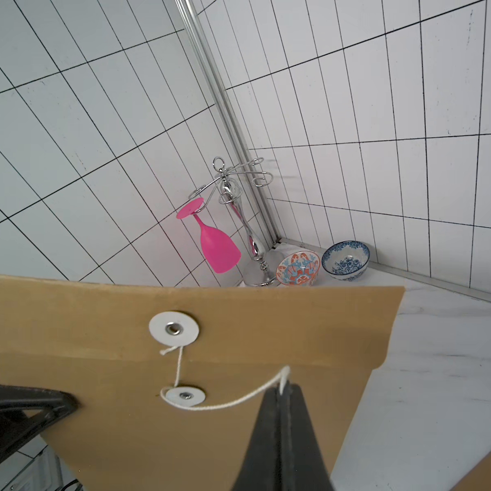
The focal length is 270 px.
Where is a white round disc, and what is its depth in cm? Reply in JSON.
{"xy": [174, 328], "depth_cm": 14.4}
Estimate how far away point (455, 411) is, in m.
0.42
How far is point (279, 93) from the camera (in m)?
0.63
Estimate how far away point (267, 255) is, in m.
0.90
